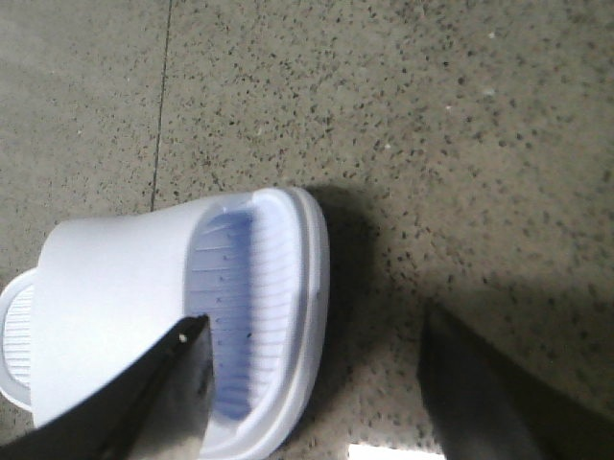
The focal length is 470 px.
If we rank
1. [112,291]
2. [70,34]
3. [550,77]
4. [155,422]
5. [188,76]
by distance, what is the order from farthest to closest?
[70,34] > [188,76] > [112,291] > [550,77] > [155,422]

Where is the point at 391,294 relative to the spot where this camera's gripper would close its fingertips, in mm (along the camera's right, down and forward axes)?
(28, -5, 51)

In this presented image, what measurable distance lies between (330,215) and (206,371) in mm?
96

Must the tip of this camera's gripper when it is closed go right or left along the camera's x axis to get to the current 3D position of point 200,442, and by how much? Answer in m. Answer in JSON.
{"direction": "left", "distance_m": 0.026}

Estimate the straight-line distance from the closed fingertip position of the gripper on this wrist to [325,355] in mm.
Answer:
65

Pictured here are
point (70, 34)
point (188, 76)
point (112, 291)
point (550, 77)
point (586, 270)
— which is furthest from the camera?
point (70, 34)

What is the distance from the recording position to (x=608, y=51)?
146mm

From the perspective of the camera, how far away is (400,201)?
0.574 feet

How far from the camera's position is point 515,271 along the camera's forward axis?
0.15 meters

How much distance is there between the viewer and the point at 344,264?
0.18 m

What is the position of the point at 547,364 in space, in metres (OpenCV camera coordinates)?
(0.069, 0.041, 0.135)

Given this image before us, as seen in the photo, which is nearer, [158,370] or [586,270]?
[158,370]

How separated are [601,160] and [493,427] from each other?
100 mm

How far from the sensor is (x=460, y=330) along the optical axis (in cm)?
9.9

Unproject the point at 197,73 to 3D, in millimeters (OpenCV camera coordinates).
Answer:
(-62, -85, 276)

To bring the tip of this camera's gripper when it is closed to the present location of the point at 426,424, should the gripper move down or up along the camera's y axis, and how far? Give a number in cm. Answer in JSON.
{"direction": "down", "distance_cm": 3.3}

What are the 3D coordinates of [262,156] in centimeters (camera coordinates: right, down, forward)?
(-2.0, -3.0, 22.5)

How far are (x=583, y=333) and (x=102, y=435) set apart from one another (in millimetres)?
124

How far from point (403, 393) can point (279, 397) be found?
41 mm

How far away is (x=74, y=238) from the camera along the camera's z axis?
198 millimetres

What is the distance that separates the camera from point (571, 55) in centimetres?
15.2

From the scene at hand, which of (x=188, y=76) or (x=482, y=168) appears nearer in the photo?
(x=482, y=168)

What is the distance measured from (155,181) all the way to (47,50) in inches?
9.63

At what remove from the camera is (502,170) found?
0.16 metres

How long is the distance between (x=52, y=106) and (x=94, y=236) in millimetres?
245

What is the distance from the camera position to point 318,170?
0.20 meters

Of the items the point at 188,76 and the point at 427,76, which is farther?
the point at 188,76
